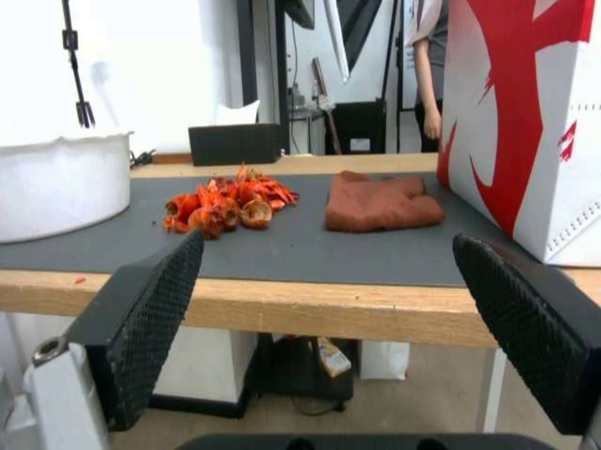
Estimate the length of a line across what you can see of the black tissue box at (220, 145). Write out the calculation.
Real span ≈ 23.4 cm
Edge pixels: (190, 147), (277, 142)
Apparent span = √((277 − 190)² + (147 − 142)²) = 87 px
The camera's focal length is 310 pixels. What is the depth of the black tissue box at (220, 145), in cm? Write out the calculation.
Depth = focal length × real span / apparent span = 310 × 23.4 / 87 = 83.4 cm
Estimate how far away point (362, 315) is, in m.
0.22
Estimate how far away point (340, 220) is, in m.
0.34
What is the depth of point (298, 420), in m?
1.14
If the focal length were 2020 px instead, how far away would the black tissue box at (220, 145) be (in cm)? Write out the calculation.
Depth = focal length × real span / apparent span = 2020 × 23.4 / 87 = 543.3 cm
